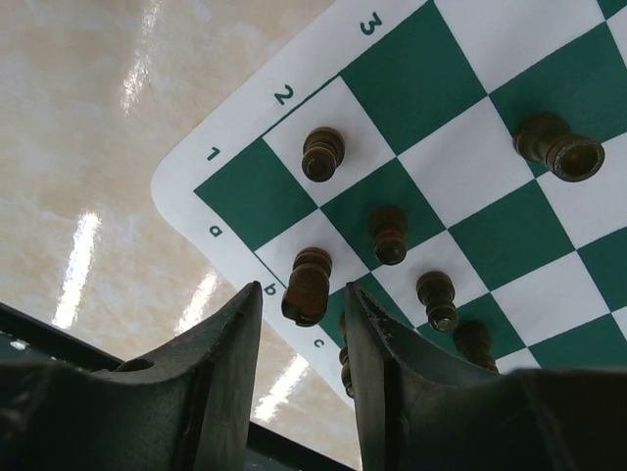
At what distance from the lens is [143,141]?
0.513 feet

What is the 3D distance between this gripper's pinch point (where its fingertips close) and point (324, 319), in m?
0.041

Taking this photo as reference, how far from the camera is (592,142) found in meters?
0.107

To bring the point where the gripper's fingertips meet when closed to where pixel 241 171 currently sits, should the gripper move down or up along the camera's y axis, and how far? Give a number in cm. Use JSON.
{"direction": "up", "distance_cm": 4.7}

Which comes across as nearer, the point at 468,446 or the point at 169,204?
the point at 468,446

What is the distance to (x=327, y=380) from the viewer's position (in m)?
0.202

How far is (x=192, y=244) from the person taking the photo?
0.576ft

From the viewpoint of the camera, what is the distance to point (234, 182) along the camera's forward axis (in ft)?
0.517

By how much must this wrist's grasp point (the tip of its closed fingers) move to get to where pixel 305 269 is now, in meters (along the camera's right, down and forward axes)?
(0.000, -0.008, 0.005)

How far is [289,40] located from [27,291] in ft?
0.613

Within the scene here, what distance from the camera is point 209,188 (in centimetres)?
16.0

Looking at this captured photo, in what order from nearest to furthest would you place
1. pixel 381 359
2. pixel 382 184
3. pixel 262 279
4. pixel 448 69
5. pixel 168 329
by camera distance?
pixel 381 359
pixel 448 69
pixel 382 184
pixel 262 279
pixel 168 329

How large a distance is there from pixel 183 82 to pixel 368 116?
71 mm

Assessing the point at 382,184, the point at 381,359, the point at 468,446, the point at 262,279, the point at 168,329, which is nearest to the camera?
the point at 468,446

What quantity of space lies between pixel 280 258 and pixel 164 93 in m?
0.081

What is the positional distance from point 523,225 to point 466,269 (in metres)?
0.028

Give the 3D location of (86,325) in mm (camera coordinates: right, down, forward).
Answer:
(-124, 47, 208)

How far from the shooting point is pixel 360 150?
146 mm

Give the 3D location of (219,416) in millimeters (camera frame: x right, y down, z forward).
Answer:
(-19, 35, 76)

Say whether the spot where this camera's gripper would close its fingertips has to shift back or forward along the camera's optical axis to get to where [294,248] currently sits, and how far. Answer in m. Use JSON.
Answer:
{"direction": "forward", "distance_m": 0.020}

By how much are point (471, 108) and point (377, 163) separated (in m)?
0.038

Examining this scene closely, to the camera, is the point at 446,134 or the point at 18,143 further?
the point at 18,143

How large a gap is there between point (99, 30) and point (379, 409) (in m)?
0.157

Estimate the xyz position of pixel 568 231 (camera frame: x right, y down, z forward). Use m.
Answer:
(0.101, -0.003, 0.150)

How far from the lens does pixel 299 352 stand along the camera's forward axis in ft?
0.642

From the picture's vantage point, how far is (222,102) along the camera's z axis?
145 mm
